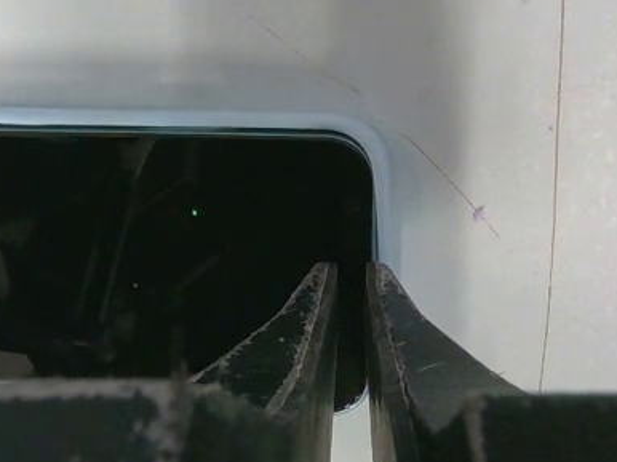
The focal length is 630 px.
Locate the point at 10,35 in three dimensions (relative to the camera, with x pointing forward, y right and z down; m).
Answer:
(0.175, -0.082, -0.054)

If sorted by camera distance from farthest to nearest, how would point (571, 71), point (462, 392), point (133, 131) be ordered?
point (133, 131), point (571, 71), point (462, 392)

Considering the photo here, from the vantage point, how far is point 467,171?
0.503 feet

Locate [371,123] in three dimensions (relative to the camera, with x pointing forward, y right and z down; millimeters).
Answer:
(156, 16, -27)

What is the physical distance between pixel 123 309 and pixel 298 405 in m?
0.114

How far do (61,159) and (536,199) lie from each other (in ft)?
0.405

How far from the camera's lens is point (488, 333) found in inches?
6.46

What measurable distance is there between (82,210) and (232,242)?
4.5 cm

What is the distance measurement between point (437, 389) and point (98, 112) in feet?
0.445

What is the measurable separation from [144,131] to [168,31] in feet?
0.089

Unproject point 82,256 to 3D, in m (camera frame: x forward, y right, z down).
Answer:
(0.177, -0.062, 0.006)

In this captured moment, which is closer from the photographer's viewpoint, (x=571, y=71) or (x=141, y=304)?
(x=571, y=71)

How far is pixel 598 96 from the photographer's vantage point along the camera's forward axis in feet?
0.460

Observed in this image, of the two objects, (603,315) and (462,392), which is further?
(603,315)

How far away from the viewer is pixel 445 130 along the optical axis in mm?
152

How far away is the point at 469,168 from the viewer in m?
0.153

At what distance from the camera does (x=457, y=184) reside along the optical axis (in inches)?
6.10

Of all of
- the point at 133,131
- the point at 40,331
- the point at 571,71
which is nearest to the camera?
the point at 571,71

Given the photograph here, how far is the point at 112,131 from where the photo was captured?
0.536 ft

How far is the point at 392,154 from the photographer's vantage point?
0.157m

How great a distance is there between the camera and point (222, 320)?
6.71 inches

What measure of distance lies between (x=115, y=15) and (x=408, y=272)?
0.102 m

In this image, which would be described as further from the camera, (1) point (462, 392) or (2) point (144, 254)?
(2) point (144, 254)
